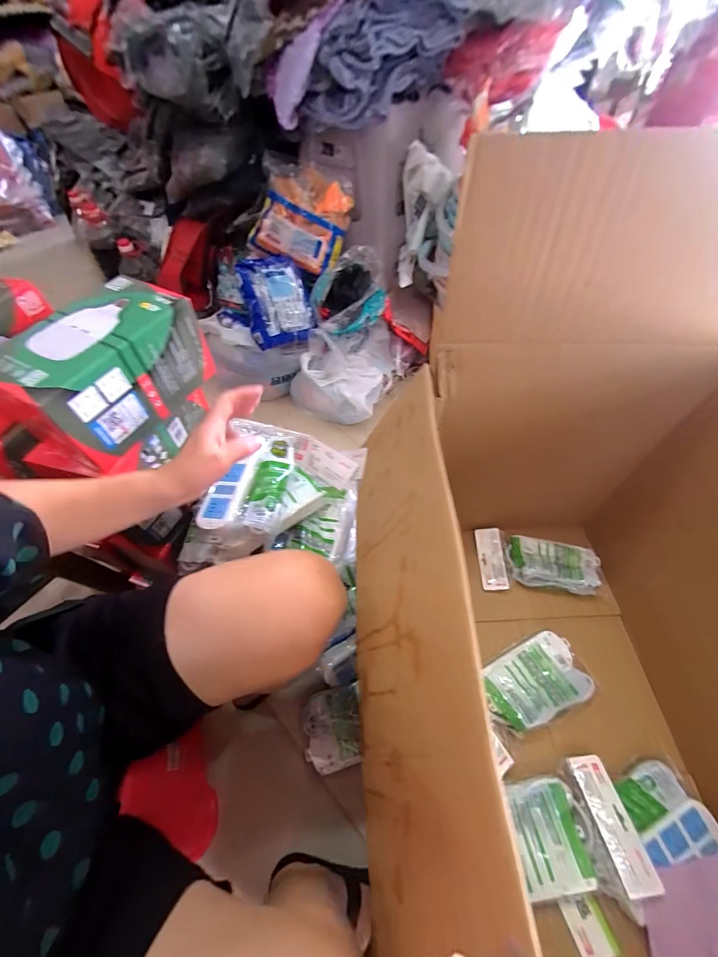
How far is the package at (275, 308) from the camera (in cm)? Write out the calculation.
Edge pixels: (265, 257), (287, 345)
Actual size ≈ 25.3 cm
Size in pixels = sqrt((287 - 265)^2 + (345 - 257)^2) = 91 px
Focal length ≈ 360 px
Depth = focal length * actual size / size in pixels = 360 * 25.3 / 91 = 100.1 cm
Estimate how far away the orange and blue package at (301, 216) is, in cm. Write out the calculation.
Edge pixels: (321, 168), (298, 268)
Actual size ≈ 28.0 cm
Size in pixels = sqrt((321 - 298)^2 + (268 - 168)^2) = 103 px
Depth = focal length * actual size / size in pixels = 360 * 28.0 / 103 = 97.9 cm
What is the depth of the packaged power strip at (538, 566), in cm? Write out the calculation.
Edge pixels: (478, 559), (600, 565)
Actual size ≈ 28.0 cm
Size in pixels = sqrt((600 - 478)^2 + (565 - 559)^2) = 122 px
Depth = focal length * actual size / size in pixels = 360 * 28.0 / 122 = 82.6 cm
